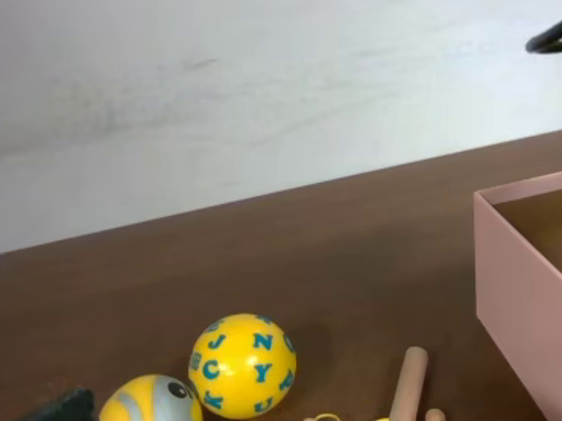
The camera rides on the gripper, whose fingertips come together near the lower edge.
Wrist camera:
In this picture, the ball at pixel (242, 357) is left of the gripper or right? left
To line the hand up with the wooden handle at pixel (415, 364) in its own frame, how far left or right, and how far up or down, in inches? right: 1.9 inches, down: 5.4 inches
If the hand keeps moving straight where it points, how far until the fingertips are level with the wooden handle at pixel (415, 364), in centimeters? 17.5 centimeters
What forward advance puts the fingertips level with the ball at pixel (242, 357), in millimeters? 151 millimeters
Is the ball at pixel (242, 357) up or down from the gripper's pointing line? down
